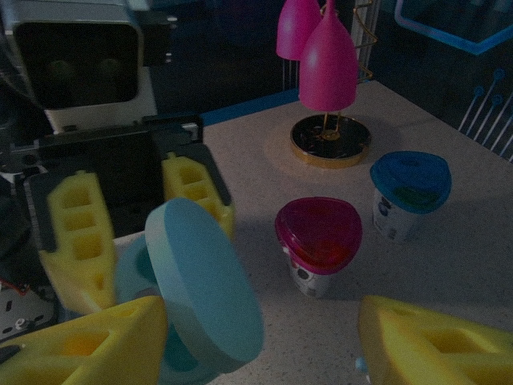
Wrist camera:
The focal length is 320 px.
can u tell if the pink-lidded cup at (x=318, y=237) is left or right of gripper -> right
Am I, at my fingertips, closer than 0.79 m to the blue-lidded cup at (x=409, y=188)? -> yes
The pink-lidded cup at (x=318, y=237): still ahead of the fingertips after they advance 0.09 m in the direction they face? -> yes
